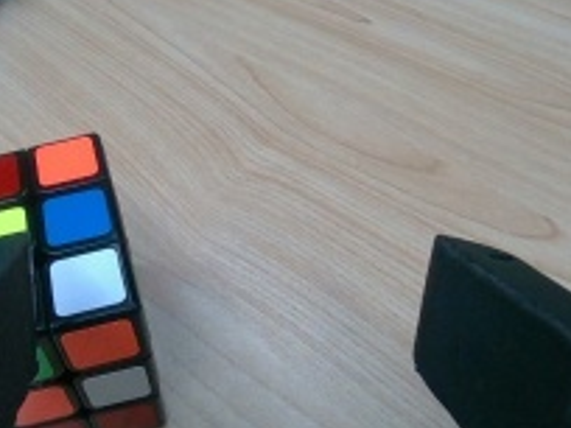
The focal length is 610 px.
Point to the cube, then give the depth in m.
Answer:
[88, 283], 0.117 m

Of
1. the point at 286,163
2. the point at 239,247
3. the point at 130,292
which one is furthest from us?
the point at 286,163

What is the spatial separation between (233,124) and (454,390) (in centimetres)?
16.3

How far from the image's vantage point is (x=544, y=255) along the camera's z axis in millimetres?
201

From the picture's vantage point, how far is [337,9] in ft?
0.965

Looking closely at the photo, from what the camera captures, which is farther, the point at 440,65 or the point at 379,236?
the point at 440,65

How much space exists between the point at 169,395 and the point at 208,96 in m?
0.132

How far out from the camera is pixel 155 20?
0.939 ft

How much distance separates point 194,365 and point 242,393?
1.6 cm

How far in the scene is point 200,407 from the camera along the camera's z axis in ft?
0.523

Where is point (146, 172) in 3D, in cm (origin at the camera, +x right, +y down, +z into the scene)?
(-5.1, -1.5, 21.8)

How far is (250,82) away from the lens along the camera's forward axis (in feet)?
0.838

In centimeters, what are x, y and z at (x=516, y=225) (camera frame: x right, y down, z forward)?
(7.1, 0.4, 20.9)

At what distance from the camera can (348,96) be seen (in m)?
0.251

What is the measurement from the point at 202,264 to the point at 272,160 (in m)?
0.053

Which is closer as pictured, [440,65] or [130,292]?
[130,292]

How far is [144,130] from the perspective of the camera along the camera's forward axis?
23.4 centimetres

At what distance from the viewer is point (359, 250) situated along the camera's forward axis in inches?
7.81
